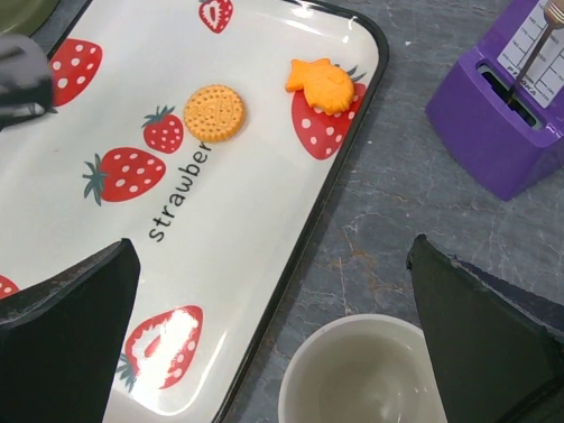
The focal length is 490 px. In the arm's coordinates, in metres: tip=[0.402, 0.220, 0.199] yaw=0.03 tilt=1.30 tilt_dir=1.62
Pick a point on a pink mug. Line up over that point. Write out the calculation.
Pink mug: at (359, 389)
Spot straight below the gripper: (296, 332)
Gap right in the image ~ 0.039 m
Gap up in the image ~ -0.035 m
Image right, in the arm's axes = (cos(yaw), sin(yaw)) = (cos(0.03), sin(0.03)) = (1.000, 0.030)
Image up, in the arm's axes = (-sin(yaw), cos(yaw)) = (-0.030, 1.000)
Move = gap right * image right + gap up * image up = 0.039 * (1.000, 0.030) + (-0.035) * (-0.030, 1.000) = (0.040, -0.034) m
Target = tip + move = (0.402, 0.220) + (0.040, -0.034) = (0.442, 0.186) m
Distance to move = sqrt(0.040**2 + (-0.034)**2) = 0.052 m
Lined up before moving (within 0.02 m)? 0.052 >= 0.02, so no
